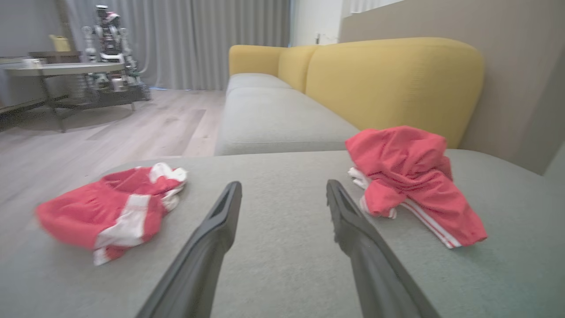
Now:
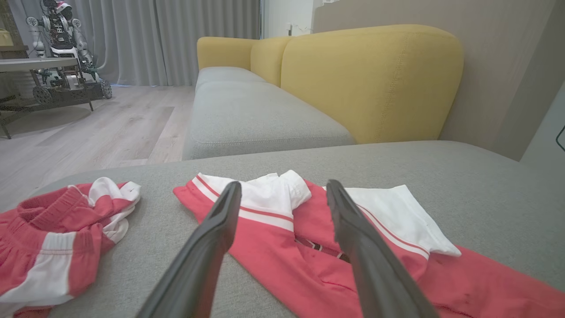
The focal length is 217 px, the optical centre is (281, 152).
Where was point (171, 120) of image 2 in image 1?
[202, 122]
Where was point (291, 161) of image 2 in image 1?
[309, 161]
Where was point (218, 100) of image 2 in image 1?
[247, 104]
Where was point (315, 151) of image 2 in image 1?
[331, 153]
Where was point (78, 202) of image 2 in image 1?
[144, 179]
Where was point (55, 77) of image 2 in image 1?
[102, 79]
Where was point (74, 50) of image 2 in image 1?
[120, 56]
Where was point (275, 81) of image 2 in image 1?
[301, 88]
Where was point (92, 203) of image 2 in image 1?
[153, 181]
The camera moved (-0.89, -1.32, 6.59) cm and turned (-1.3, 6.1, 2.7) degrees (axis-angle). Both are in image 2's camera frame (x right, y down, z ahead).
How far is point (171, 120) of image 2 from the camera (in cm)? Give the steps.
In image 1: (202, 122)
Lens distortion: small
Corrected for the turn = (202, 122) rotated by (1.3, -6.1, -2.7) degrees = (173, 120)
Disparity in x = 173 - 171 = 2 px, too small to triangulate
Depth ~ 176.8 cm
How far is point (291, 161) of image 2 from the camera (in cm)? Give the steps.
In image 1: (309, 161)
Lens distortion: small
Corrected for the turn = (309, 161) rotated by (1.3, -6.1, -2.7) degrees = (286, 155)
Disparity in y = 155 - 161 = -6 px, too small to triangulate
Depth ~ 42.6 cm
